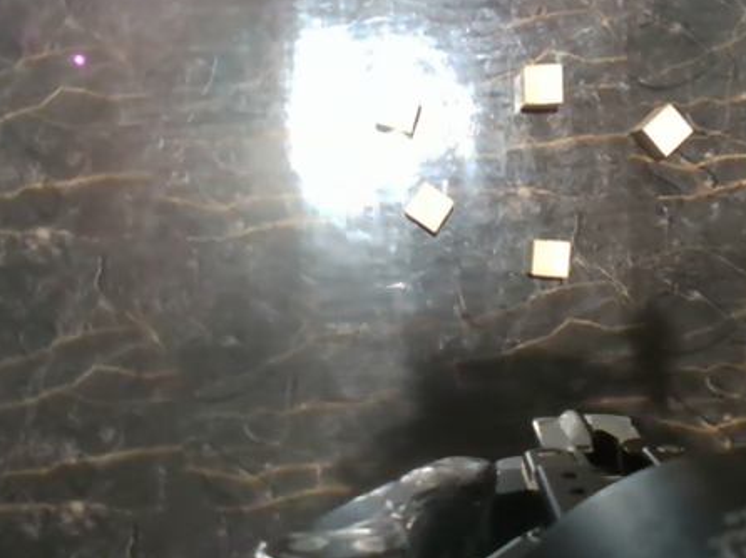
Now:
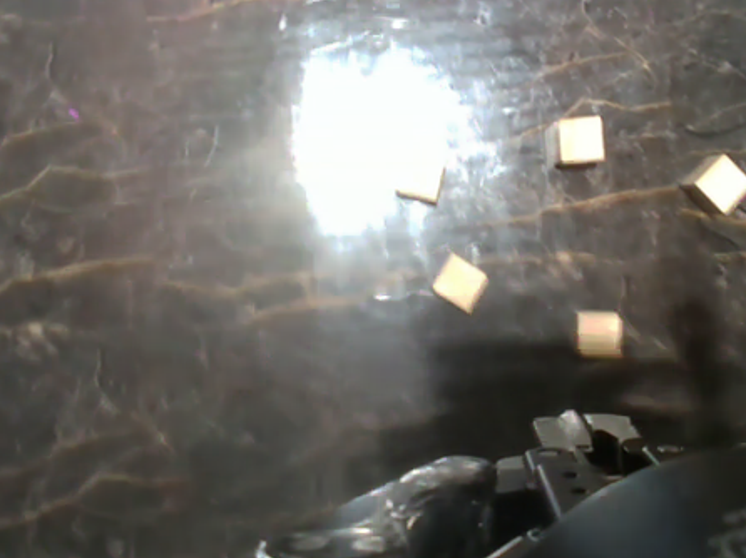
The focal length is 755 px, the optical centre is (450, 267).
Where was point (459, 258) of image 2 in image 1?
[430, 187]
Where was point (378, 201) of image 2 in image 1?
[360, 132]
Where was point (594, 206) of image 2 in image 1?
[554, 148]
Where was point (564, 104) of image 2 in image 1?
[531, 53]
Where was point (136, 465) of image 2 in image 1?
[130, 360]
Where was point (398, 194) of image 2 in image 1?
[378, 127]
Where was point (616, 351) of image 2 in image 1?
[565, 277]
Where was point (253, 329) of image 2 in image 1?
[241, 243]
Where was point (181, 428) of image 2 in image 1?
[172, 329]
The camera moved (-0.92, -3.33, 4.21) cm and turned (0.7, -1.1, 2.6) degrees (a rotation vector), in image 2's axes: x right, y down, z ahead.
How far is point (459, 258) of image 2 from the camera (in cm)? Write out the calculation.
Match in image 1: (430, 187)
Lens distortion: small
Corrected for the turn = (430, 187) rotated by (-0.7, 1.1, -2.6) degrees = (441, 197)
Shift in y = 197 - 258 = -61 px
Pixels from centre = 197 - 267 = -70 px
Depth = (focal length * move down - pixels from centre * move ahead) / shift = (755 * (-3.33) - (-70) * 4.21) / (-61) = (-2514.15 - (-294.7)) / (-61) = -2219.45 / (-61) = 36.4 cm
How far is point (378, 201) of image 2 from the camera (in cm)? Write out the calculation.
Match in image 1: (360, 132)
Lens distortion: small
Corrected for the turn = (360, 132) rotated by (-0.7, 1.1, -2.6) degrees = (369, 146)
Shift in y = 146 - 201 = -55 px
Pixels from centre = 146 - 267 = -121 px
Depth = (focal length * move down - pixels from centre * move ahead) / shift = (755 * (-3.33) - (-121) * 4.21) / (-55) = (-2514.15 - (-509.41)) / (-55) = -2004.74 / (-55) = 36.4 cm
